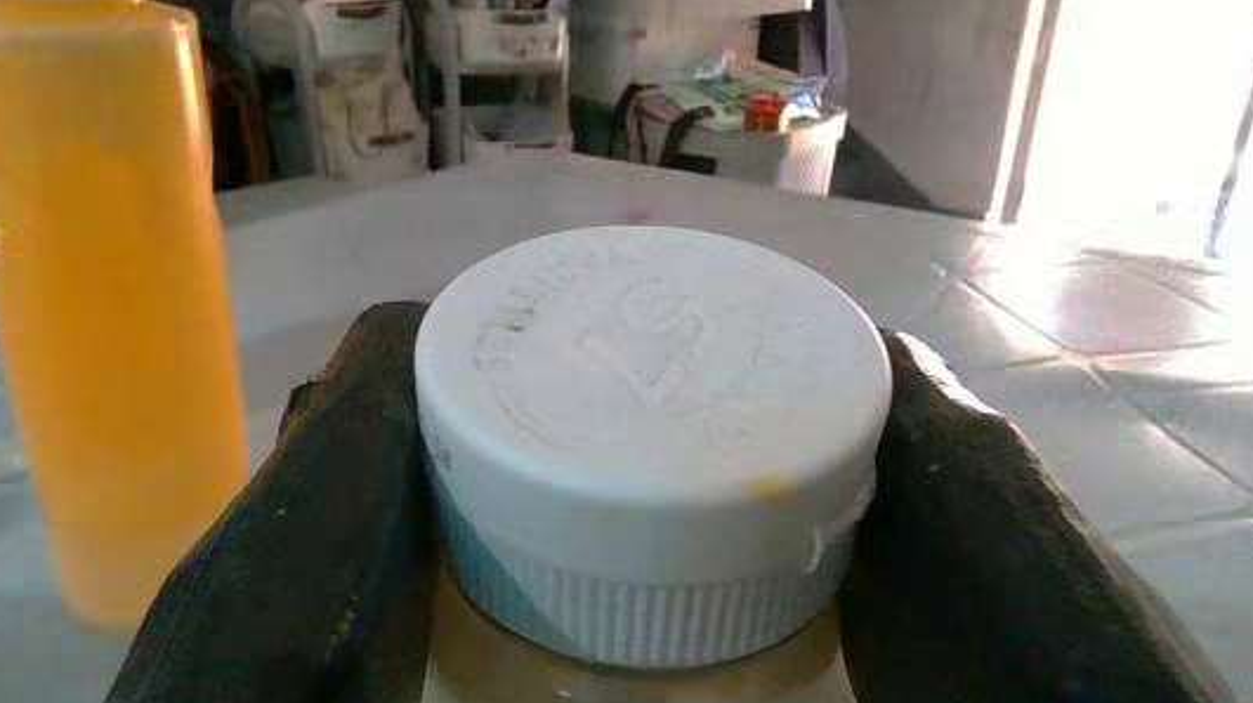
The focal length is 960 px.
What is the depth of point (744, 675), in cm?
7.2
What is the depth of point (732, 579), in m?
0.064
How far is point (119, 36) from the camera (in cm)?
19.6
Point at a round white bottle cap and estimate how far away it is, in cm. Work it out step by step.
Pixel: (654, 402)
Edge pixels: (428, 447), (874, 447)
Apparent size = 874 - 428 = 446 px
Actual size ≈ 3.2 cm
Depth = focal length × actual size / apparent size = 960 × 3.2 / 446 = 6.9 cm
